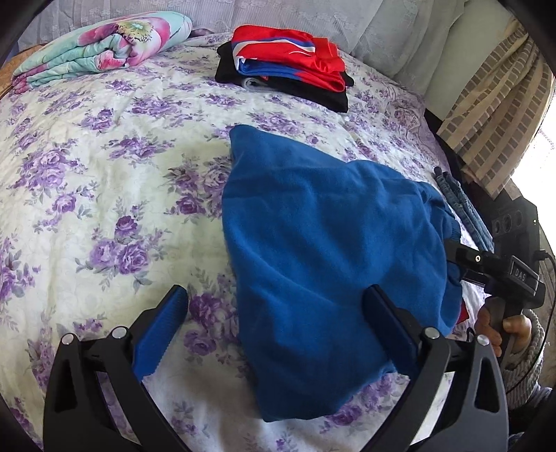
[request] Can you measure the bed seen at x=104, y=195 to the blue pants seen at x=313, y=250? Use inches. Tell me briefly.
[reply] My estimate is 5.6 in.
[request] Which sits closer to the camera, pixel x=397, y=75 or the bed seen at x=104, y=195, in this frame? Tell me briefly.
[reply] It looks like the bed seen at x=104, y=195 is nearer.
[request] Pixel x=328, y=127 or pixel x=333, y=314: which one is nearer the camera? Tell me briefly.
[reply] Pixel x=333, y=314 is in front.
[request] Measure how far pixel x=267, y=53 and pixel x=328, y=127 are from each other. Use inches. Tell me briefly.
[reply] Approximately 6.8 in.
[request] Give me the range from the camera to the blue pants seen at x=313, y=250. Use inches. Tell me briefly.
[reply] 4.0 in.
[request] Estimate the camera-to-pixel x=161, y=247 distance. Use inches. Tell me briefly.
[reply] I'd estimate 4.4 in.
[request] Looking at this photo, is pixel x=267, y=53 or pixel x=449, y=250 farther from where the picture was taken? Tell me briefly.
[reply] Pixel x=267, y=53, I'd say.
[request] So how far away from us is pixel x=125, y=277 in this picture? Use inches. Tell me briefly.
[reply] Close to 3.6 in.
